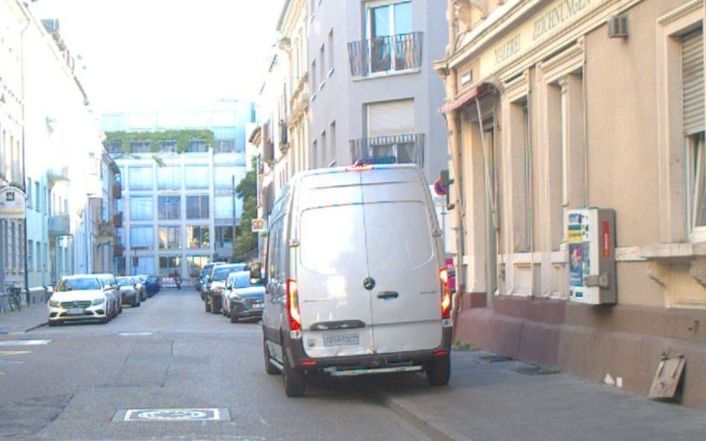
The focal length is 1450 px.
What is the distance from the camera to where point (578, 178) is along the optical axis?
18.8 metres

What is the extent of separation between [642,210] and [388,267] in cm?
301

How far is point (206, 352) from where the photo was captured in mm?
25642

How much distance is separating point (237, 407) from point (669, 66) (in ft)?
18.7

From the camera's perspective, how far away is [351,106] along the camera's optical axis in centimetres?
4089

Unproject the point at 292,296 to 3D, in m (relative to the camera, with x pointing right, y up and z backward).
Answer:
(-0.71, -0.86, -17.13)

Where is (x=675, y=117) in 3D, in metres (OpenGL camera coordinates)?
(3.19, 0.96, -14.89)

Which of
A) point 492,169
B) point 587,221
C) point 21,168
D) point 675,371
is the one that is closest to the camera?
point 675,371

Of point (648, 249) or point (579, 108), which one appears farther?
point (579, 108)

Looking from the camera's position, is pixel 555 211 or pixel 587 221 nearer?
pixel 587 221

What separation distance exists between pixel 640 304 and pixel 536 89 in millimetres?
5256

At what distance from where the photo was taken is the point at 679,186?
1489 cm

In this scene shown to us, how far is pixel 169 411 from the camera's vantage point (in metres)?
15.5

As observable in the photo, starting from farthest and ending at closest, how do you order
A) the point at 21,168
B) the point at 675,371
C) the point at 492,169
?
the point at 21,168 → the point at 492,169 → the point at 675,371

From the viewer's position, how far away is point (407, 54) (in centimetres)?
4423

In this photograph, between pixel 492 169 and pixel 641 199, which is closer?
pixel 641 199

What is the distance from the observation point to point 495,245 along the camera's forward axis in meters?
24.6

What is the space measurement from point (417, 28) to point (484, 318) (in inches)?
680

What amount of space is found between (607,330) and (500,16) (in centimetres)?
611

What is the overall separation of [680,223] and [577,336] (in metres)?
3.34

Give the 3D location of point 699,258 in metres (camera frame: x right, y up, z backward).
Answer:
(3.17, -0.34, -13.77)

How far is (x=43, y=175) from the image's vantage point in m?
71.0

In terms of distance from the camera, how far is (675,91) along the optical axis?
14.9 metres
